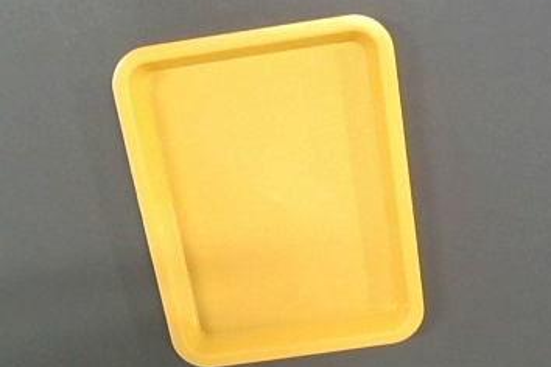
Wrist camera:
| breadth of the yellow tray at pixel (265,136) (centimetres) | 26.5 |
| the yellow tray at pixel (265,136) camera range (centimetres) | 60.2 |
